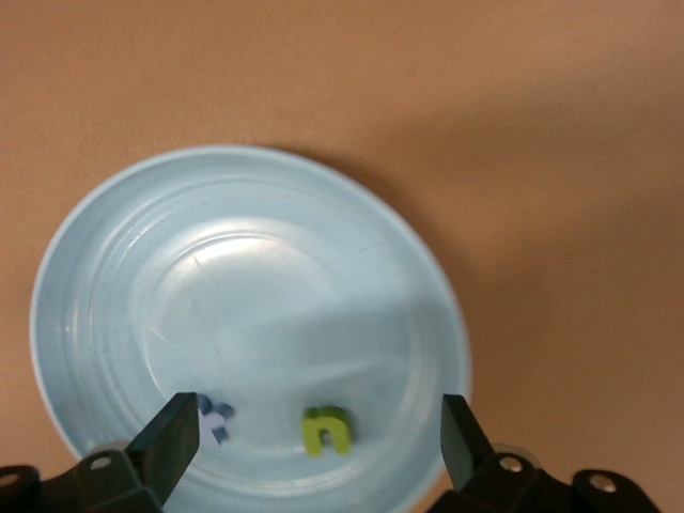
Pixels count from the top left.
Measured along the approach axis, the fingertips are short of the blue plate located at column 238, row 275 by 36 mm.
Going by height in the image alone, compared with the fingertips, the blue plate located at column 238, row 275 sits higher.
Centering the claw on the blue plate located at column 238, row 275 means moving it 40 mm left and 53 mm up.
